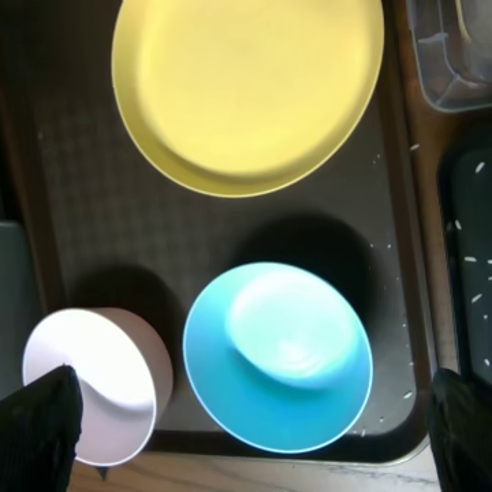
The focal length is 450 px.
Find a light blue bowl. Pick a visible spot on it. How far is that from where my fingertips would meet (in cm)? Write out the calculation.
Where the fingertips would meet: at (247, 407), depth ≈ 9.5 cm
Light blue bowl: at (275, 340), depth ≈ 31.5 cm
Forward = object depth − fingertip depth = 31.5 − 9.5 = 22.0 cm
Right of the fingertips ≈ 1.9 cm
Down from the fingertips ≈ 3.4 cm
Straight-line distance = √(forward² + right² + down²) = √(22.0² + 1.9² + 3.4²) = 22.3 cm
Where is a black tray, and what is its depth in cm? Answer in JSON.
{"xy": [151, 237], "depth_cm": 34.2}
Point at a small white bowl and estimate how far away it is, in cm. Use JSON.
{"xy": [103, 340], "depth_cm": 35.2}
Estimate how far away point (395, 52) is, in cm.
26.8
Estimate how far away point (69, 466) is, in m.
0.097
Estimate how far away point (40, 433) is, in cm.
8.5
